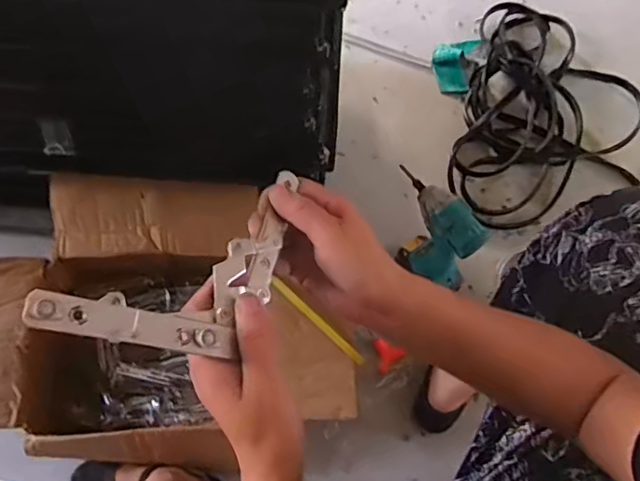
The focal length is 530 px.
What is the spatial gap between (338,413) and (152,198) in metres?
0.457

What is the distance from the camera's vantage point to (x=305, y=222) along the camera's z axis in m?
0.390

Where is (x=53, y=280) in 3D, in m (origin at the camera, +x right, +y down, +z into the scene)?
(-0.444, 0.066, 0.883)

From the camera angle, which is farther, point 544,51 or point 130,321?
point 544,51

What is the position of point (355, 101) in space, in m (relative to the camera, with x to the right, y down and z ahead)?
(0.081, -0.323, 1.243)

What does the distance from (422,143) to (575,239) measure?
63.5cm

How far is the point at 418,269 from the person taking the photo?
979 millimetres

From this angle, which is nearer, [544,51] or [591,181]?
[591,181]

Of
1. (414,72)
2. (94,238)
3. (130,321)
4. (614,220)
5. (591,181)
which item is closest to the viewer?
(130,321)

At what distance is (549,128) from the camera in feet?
3.922

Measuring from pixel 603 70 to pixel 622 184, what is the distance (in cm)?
31.3

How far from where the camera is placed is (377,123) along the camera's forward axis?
122.2 cm

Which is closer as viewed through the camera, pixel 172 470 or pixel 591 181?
pixel 172 470

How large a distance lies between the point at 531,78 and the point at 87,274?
1043 mm

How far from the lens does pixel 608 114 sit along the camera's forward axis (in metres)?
1.279

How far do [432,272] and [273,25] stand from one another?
542mm

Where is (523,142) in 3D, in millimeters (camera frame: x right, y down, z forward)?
(445, -214, 1172)

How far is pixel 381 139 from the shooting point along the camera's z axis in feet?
3.957

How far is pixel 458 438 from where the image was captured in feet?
2.949

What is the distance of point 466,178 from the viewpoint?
1146mm

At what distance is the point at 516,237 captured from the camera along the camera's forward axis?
1121mm

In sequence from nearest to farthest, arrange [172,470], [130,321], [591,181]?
1. [130,321]
2. [172,470]
3. [591,181]

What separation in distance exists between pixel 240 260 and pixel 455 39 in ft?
3.926
